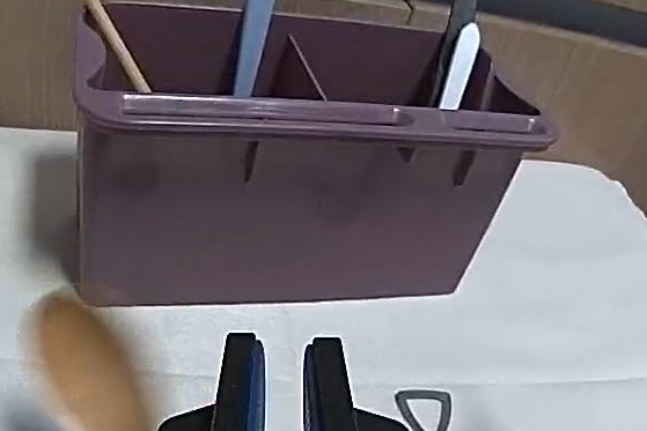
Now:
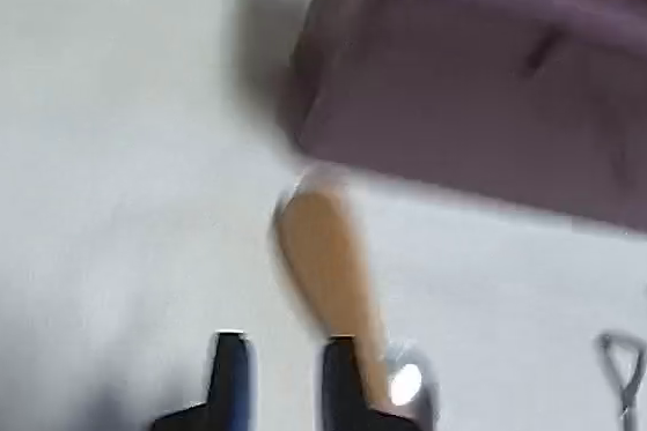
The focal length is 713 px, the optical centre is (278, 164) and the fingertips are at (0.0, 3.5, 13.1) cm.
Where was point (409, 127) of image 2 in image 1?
[162, 253]
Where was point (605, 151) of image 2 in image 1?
[355, 230]
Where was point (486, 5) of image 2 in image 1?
[179, 136]
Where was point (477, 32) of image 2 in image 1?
[191, 159]
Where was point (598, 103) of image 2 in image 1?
[323, 190]
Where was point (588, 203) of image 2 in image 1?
[366, 279]
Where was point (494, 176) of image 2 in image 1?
[263, 276]
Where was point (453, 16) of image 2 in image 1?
[156, 153]
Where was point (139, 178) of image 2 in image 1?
out of view
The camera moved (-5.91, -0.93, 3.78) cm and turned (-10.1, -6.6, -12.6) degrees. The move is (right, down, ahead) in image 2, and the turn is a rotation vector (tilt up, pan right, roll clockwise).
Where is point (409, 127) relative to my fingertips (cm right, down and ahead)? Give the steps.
Same point in image 1: (162, 253)
Lens distortion: small
With the camera's turn undone = (162, 253) rotated by (10.1, 6.6, 12.6) degrees = (242, 109)
Parallax in x = 242 − 409 = -167 px
Pixels from centre = 242 − 278 = -36 px
Depth = (focal length × move right − pixels from centre × move ahead) ÷ parallax = (713 × (-5.91) − (-36) × 3.78) ÷ (-167) = (-4213.83 − (-136.08)) ÷ (-167) = -4077.75 ÷ (-167) = 24.4 cm
Right of the camera = (x − centre x) × depth ÷ focal length = (409 − 278) × 24.4 ÷ 713 = 4.5 cm
Down from the camera = (y − centre y) × depth ÷ focal length = (127 − 164) × 24.4 ÷ 713 = -1.3 cm
From the fingertips = (right, down, depth) − fingertips = (4.5, -1.3, 24.4) − (0.0, 3.5, 13.1) = (4.5, -4.8, 11.3) cm
Between the fingers? no
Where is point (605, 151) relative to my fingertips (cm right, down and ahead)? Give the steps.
Same point in image 1: (355, 230)
Lens distortion: too large to triangulate
Depth by eye ≈ 24.9 cm
Right of the camera ≈ 12.4 cm
Down from the camera ≈ -0.5 cm
From the fingertips = (right, down, depth) − fingertips = (12.4, -0.5, 24.9) − (0.0, 3.5, 13.1) = (12.4, -4.0, 11.8) cm
Between the fingers? no
